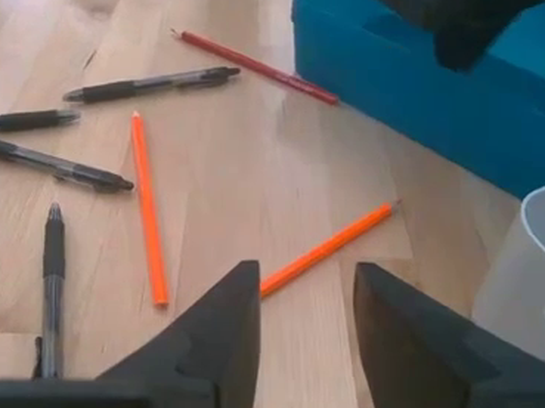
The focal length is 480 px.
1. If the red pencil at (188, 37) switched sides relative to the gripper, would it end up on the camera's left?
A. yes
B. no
B
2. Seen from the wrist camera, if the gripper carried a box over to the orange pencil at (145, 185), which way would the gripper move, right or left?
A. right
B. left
B
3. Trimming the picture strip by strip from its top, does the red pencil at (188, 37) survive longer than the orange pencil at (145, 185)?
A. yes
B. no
B
